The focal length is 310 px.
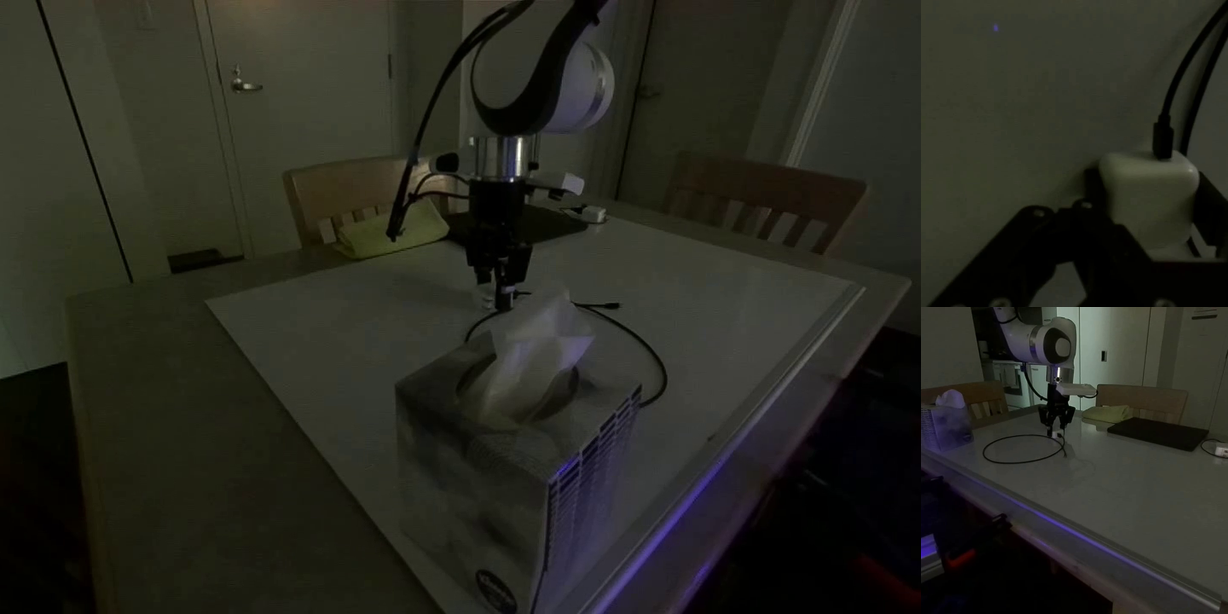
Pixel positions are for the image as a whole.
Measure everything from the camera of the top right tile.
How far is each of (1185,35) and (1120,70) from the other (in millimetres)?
34

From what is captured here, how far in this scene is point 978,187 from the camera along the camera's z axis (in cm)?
16.4

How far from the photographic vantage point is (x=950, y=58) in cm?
14.1

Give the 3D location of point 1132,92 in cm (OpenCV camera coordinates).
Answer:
(2.8, -3.0, 15.3)

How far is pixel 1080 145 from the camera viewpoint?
160mm

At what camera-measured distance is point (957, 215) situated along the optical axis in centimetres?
16.9

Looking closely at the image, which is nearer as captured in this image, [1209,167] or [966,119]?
[966,119]

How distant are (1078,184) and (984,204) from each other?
5.1 centimetres

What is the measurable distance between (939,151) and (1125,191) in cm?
9.1

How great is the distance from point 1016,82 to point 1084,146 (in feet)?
0.149

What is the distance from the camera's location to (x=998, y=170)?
0.162m

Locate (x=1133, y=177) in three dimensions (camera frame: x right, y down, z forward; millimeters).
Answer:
(26, 11, 137)

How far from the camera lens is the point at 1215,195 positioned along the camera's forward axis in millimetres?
135

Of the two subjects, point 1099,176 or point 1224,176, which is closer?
point 1099,176

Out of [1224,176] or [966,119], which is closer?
[966,119]

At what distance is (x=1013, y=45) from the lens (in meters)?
0.141

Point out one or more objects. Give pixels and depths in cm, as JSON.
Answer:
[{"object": "white power adapter", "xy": [1150, 196], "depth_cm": 13.9}]

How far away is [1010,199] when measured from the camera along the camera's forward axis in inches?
6.62
